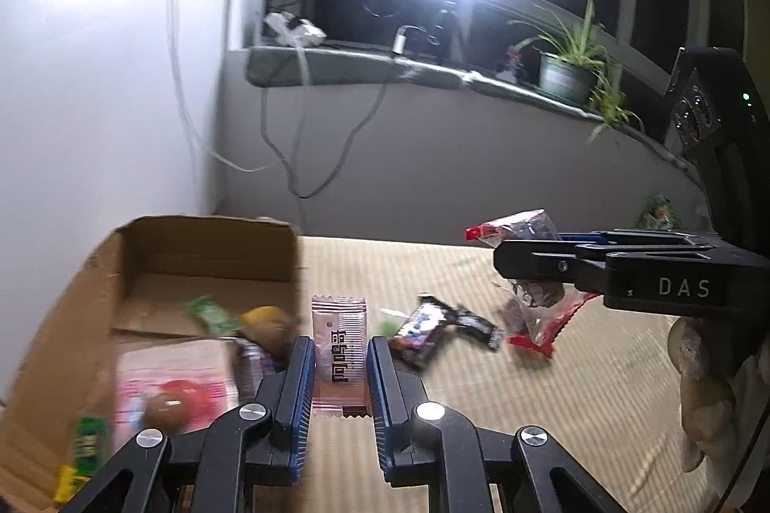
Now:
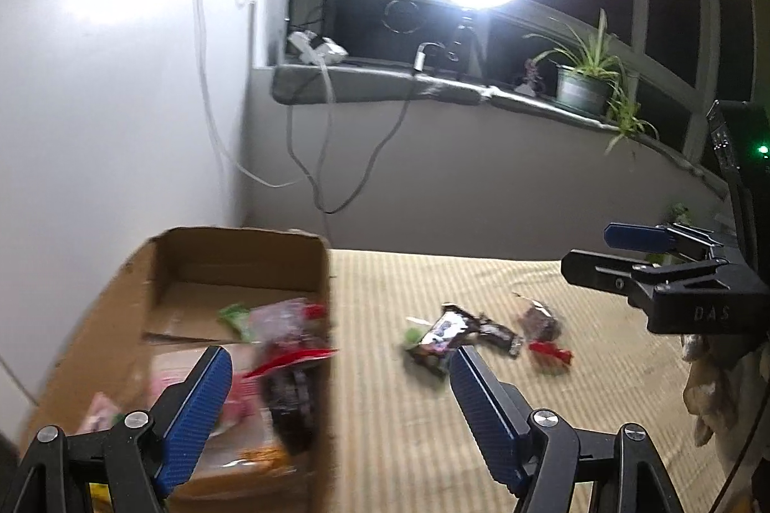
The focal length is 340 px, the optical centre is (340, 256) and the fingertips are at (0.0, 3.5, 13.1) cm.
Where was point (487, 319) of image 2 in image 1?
[465, 311]
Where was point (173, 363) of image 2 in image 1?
[140, 362]
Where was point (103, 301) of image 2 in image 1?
[67, 298]
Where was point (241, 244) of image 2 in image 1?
[210, 233]
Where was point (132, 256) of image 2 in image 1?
[97, 249]
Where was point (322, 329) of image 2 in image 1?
[292, 325]
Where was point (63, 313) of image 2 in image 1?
[29, 312]
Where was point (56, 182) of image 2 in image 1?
[18, 173]
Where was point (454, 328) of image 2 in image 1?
[431, 320]
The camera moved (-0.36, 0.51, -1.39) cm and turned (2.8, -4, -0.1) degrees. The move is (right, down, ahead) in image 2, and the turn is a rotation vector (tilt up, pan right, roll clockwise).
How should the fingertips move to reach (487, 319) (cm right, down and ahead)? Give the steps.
Match in image 1: (465, 311)
Lens distortion: too large to triangulate
Depth by eye ≈ 30.6 cm
Right of the camera ≈ 14.3 cm
Down from the camera ≈ 6.2 cm
From the fingertips = (right, down, depth) − fingertips = (14.3, 6.2, 30.6) − (0.0, 3.5, 13.1) = (14.3, 2.7, 17.5) cm
Between the fingers? no
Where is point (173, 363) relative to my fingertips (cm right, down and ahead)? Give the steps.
Match in image 1: (140, 362)
Lens distortion: too large to triangulate
Depth by eye ≈ 20.3 cm
Right of the camera ≈ -11.3 cm
Down from the camera ≈ 7.2 cm
From the fingertips = (right, down, depth) − fingertips = (-11.3, 7.2, 20.3) − (0.0, 3.5, 13.1) = (-11.3, 3.7, 7.2) cm
Between the fingers? no
